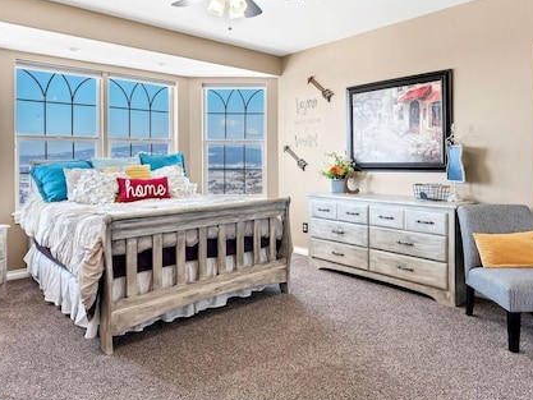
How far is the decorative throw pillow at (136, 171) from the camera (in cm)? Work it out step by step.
Endpoints: (124, 171), (151, 171)
Physical span ~ 28.1 cm
Span in pixels = 151 - 124 = 27 px
Focal length ~ 390 px
Distance = focal length * physical span / span in pixels = 390 * 28.1 / 27 = 405.9 cm
